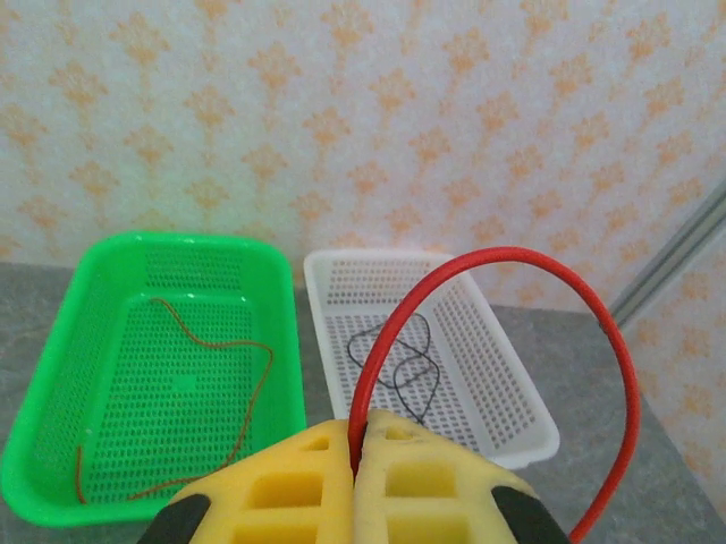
camera-to-pixel (501, 149) distance (centimetres)	61.3
pixel (532, 214) depth (centimetres)	69.9
depth at pixel (259, 311) (centimetres)	66.7
measured depth of pixel (225, 266) (centimetres)	66.3
true distance pixel (346, 440) to pixel (149, 308) (centimetres)	63.1
more remote of pixel (346, 440) and pixel (149, 308)	pixel (149, 308)
